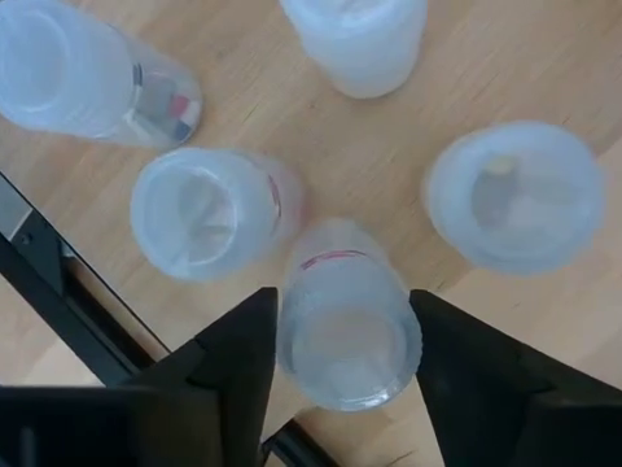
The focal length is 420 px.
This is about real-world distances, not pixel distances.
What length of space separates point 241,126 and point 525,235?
105 mm

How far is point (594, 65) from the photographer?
0.129 m

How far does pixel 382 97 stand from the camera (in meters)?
0.144

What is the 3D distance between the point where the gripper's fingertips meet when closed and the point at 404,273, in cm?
4.7

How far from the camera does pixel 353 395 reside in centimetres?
8.9

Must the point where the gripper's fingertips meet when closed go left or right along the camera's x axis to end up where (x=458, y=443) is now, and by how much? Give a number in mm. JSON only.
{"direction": "right", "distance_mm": 18}

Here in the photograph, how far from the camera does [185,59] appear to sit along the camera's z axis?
154 millimetres

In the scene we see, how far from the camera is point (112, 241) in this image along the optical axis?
0.171 metres

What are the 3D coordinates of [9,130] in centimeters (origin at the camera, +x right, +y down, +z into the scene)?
(-12.5, -4.3, 17.1)

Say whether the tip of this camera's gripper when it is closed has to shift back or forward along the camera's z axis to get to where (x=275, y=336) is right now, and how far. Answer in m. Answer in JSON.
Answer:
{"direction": "back", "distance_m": 0.018}

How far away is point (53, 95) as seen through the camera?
0.335 feet

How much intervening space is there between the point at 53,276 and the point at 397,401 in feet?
0.920

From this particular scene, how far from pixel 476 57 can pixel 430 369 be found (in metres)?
0.102

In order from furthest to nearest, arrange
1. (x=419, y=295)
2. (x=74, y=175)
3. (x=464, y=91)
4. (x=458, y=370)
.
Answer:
(x=74, y=175) > (x=464, y=91) > (x=419, y=295) > (x=458, y=370)

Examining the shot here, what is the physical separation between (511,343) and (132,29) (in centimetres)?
16.1

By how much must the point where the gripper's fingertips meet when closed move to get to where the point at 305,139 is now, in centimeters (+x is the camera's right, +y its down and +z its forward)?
(-1.1, -5.4, 4.1)

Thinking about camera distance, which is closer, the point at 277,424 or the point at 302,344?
the point at 302,344

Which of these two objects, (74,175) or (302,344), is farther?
(74,175)

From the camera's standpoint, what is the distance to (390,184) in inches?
5.78

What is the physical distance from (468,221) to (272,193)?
48 millimetres

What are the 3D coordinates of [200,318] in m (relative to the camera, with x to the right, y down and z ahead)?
(-0.045, 0.034, 0.169)

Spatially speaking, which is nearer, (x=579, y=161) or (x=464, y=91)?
(x=579, y=161)

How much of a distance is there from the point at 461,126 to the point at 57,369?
38.5 centimetres

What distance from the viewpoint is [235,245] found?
0.098 meters

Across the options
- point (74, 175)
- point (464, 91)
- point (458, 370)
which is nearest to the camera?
point (458, 370)

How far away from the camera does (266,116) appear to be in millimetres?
152

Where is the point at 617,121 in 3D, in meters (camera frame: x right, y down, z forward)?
(0.095, -0.035, 0.130)
